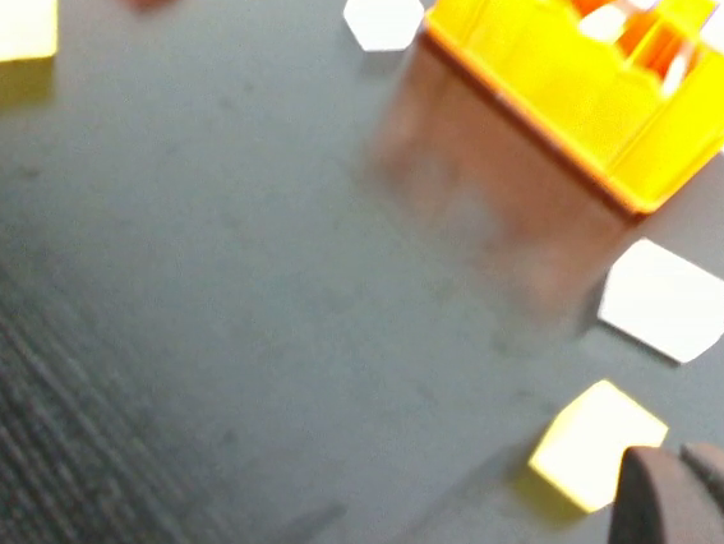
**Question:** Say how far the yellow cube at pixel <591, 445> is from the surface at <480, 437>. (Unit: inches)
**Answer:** 2.0 inches.

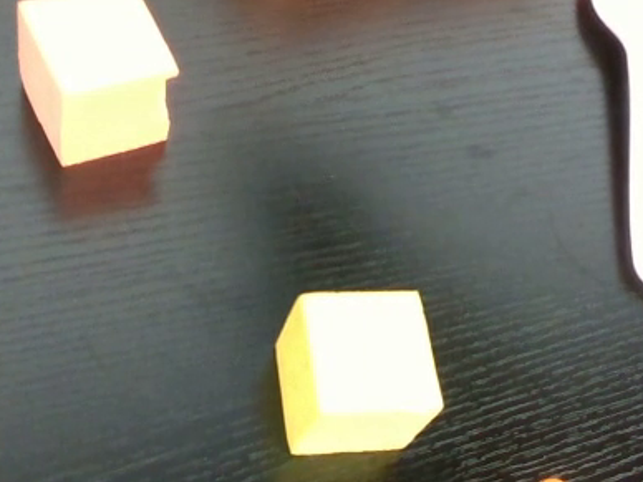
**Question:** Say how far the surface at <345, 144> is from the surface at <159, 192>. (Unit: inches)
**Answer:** 2.8 inches.

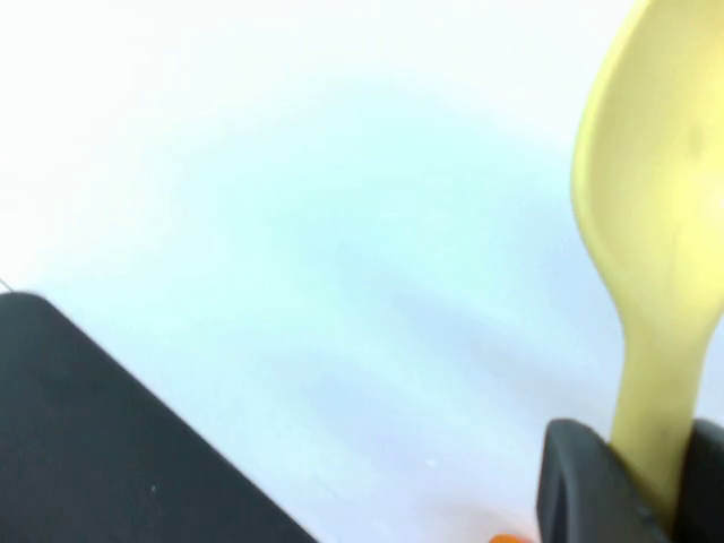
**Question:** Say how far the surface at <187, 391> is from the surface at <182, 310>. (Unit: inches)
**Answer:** 2.7 inches.

